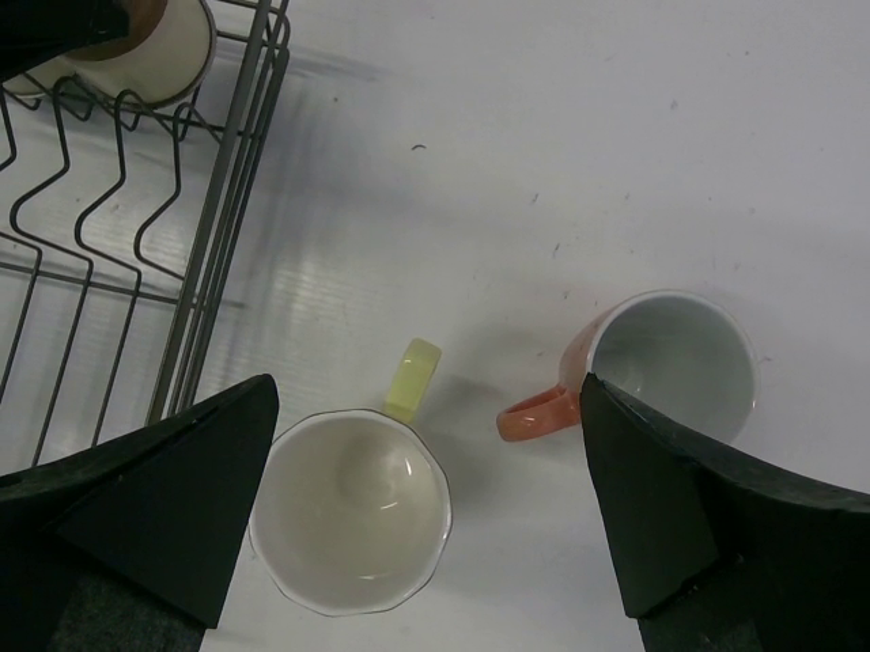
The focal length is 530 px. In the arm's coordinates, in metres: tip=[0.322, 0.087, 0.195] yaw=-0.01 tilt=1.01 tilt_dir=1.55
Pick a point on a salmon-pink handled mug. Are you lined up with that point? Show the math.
Salmon-pink handled mug: at (669, 347)
Spot straight below the gripper: (431, 390)
Gap right in the picture ≈ 0.129 m
Gap up in the picture ≈ 0.024 m
Picture right, in the arm's axes = (cos(yaw), sin(yaw)) = (cos(-0.01), sin(-0.01)) = (1.000, -0.010)
Picture up, in the arm's axes = (-sin(yaw), cos(yaw)) = (0.010, 1.000)
Move = gap right × picture right + gap up × picture up = 0.129 × (1.000, -0.010) + 0.024 × (0.010, 1.000) = (0.129, 0.023) m
Goal = tip + move = (0.322, 0.087) + (0.129, 0.023) = (0.451, 0.110) m
Distance to move = √(0.129² + 0.023²) = 0.131 m
Lined up (within 0.02 m)? 0.131 ≥ 0.02, so no
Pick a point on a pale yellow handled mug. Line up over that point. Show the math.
Pale yellow handled mug: at (351, 516)
Spot straight below the gripper: (431, 390)
Gap right in the picture ≈ -0.046 m
Gap up in the picture ≈ -0.071 m
Picture right, in the arm's axes = (cos(yaw), sin(yaw)) = (cos(-0.01), sin(-0.01)) = (1.000, -0.010)
Picture up, in the arm's axes = (-sin(yaw), cos(yaw)) = (0.010, 1.000)
Move = gap right × picture right + gap up × picture up = -0.046 × (1.000, -0.010) + (-0.071) × (0.010, 1.000) = (-0.047, -0.071) m
Goal = tip + move = (0.322, 0.087) + (-0.047, -0.071) = (0.275, 0.016) m
Distance to move = √((-0.047)² + (-0.071)²) = 0.085 m
Lined up before moving (within 0.02 m)? 0.085 ≥ 0.02, so no
